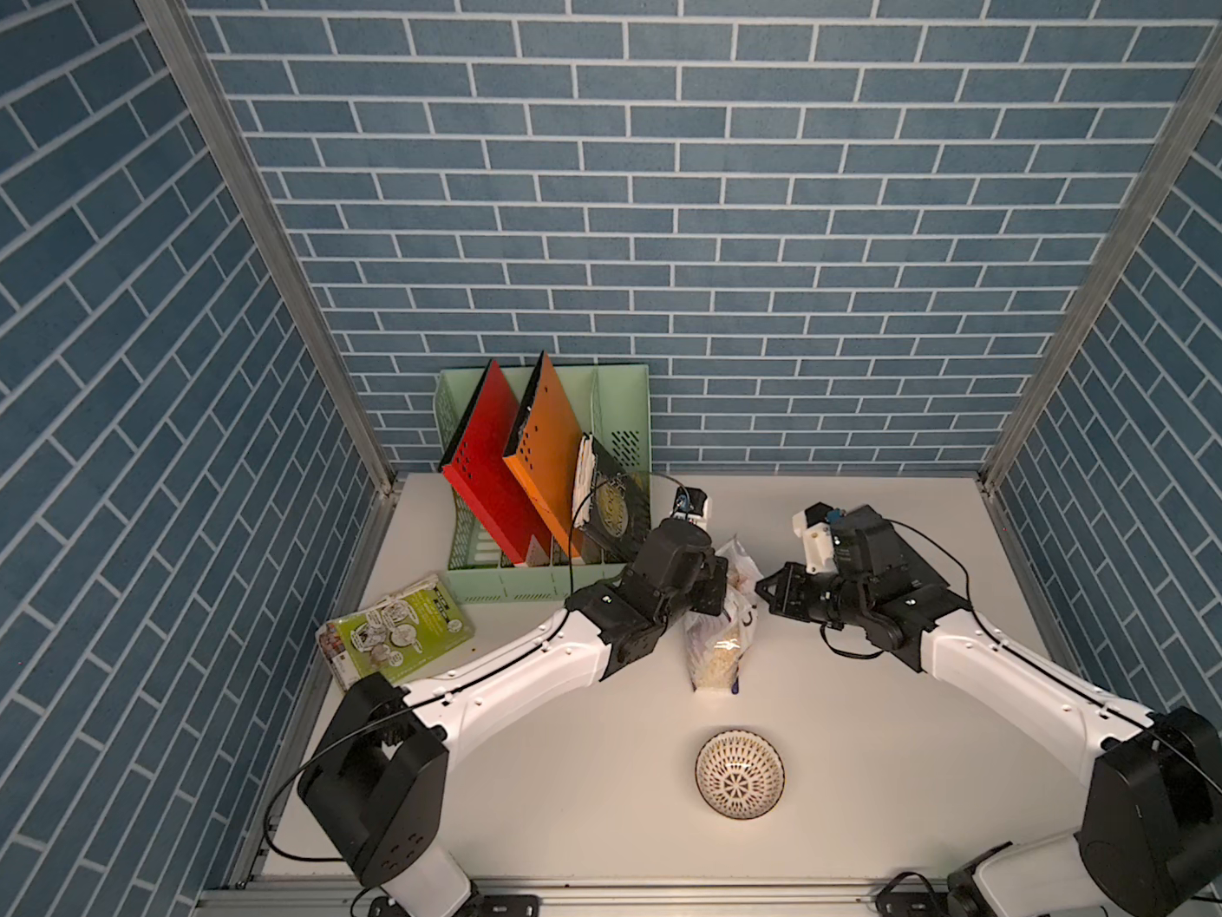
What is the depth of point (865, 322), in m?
1.017
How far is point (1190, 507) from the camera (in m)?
0.808
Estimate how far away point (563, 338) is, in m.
1.035
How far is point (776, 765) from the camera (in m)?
0.833
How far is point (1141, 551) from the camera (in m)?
0.890
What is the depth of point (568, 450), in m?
0.979
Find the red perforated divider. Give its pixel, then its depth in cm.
(473, 457), 86.5 cm
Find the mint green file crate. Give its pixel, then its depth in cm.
(609, 403), 105.6 cm
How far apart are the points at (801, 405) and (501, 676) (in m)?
0.811
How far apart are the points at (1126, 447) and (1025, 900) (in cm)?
65.7
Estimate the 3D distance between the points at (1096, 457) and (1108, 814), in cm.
71.7
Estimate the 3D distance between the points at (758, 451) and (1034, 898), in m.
0.829
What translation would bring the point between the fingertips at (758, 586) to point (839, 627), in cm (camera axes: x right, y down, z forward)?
7.8, 3.9, -11.3
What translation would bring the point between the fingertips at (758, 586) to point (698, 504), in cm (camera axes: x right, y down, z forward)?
-8.8, -10.4, -13.3
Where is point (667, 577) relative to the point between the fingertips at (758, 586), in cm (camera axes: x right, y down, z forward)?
-12.4, -2.9, -23.3
